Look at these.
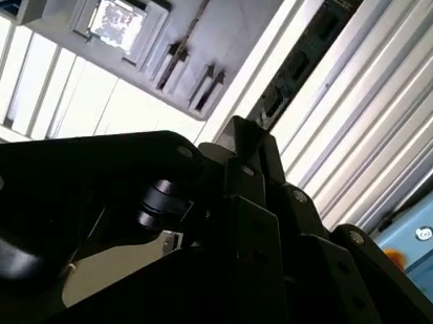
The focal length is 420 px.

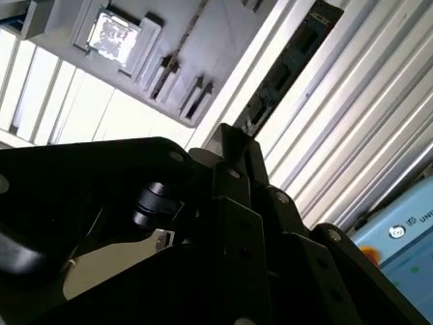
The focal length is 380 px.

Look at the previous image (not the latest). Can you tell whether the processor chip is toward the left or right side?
left

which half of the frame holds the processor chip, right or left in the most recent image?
left

